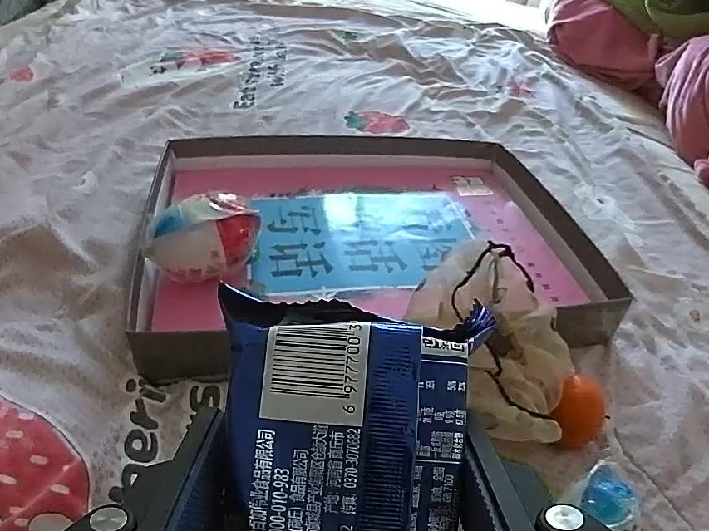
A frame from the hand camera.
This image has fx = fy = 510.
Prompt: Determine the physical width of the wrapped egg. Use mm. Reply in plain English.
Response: Around 66 mm across.

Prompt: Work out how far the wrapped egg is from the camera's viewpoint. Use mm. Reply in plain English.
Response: 286 mm from the camera.

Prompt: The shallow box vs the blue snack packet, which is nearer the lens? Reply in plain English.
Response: The blue snack packet is closest.

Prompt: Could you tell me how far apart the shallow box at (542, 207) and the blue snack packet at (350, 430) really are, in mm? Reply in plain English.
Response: Straight line: 354 mm.

